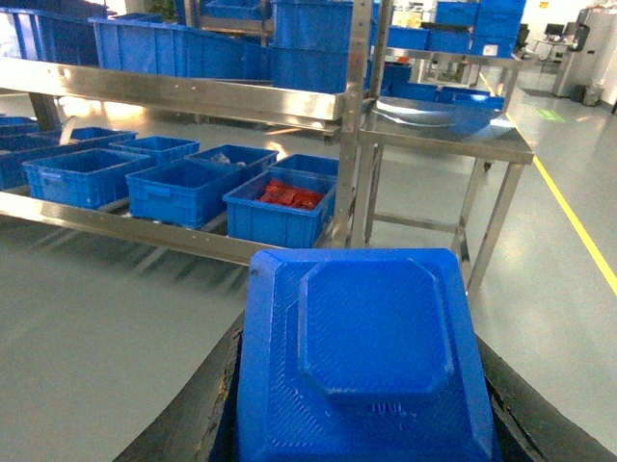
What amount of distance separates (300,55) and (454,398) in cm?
163.9

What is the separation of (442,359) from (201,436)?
0.04 m

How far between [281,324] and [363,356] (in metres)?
0.02

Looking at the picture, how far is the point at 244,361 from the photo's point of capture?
0.07 meters

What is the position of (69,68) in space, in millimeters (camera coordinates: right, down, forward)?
(-817, -569, 1275)

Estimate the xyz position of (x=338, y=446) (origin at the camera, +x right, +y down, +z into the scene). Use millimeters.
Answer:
(3, 33, 62)

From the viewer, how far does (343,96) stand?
1185 millimetres

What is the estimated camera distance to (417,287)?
73 millimetres

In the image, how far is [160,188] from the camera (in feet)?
4.88

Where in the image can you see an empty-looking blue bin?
(184, 188)

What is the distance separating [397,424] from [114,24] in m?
1.49

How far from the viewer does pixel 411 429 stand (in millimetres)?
64

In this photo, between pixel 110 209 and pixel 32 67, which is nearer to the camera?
pixel 32 67

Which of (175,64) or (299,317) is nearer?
(299,317)

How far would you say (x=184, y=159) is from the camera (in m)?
1.88

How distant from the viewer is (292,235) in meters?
1.41

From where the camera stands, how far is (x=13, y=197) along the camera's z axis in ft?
5.32

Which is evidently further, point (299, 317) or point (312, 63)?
point (312, 63)
